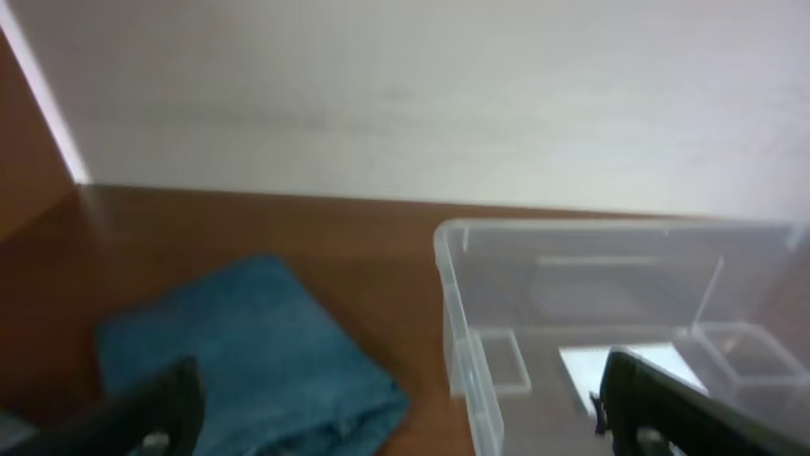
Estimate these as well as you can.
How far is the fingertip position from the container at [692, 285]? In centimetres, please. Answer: 43.7 centimetres
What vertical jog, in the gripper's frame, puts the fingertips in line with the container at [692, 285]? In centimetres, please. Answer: 16.3 centimetres down
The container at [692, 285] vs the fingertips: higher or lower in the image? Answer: higher
